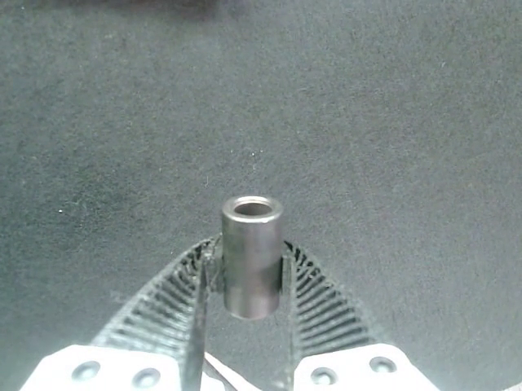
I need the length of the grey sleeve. 4.1 cm
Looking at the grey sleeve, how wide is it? 2.0 cm
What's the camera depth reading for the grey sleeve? 11.6 cm
